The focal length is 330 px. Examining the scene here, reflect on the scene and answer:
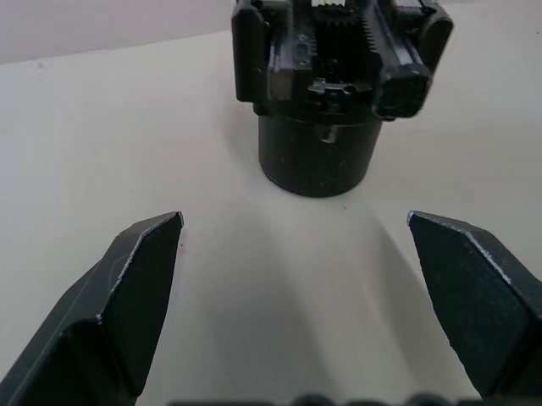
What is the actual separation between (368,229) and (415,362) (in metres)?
0.05

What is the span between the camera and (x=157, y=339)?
0.08 meters

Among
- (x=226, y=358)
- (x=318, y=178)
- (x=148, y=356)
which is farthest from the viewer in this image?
(x=318, y=178)

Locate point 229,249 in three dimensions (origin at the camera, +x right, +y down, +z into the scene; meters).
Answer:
(-0.014, 0.017, 0.120)

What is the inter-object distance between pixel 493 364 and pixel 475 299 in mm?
12

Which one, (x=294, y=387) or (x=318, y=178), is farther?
(x=318, y=178)

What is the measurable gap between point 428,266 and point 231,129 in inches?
4.39

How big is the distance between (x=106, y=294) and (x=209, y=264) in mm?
56

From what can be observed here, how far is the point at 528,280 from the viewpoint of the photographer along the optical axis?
0.204 ft

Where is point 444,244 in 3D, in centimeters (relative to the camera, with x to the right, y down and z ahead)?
(4.3, 1.1, 8.2)

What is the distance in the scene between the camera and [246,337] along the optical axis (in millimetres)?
100

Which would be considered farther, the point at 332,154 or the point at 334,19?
the point at 332,154

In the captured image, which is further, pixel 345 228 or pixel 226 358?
pixel 345 228

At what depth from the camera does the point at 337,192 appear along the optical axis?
0.13 metres

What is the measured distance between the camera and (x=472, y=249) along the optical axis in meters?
0.07

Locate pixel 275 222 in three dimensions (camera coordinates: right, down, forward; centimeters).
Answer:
(0.3, 0.8, 12.9)

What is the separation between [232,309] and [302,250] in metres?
0.03

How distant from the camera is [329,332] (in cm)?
10.2

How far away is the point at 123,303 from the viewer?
63mm

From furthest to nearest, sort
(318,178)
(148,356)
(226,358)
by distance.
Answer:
(318,178)
(226,358)
(148,356)

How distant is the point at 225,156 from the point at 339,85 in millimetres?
81

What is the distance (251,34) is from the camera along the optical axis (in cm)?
7.9

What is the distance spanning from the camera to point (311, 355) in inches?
3.84
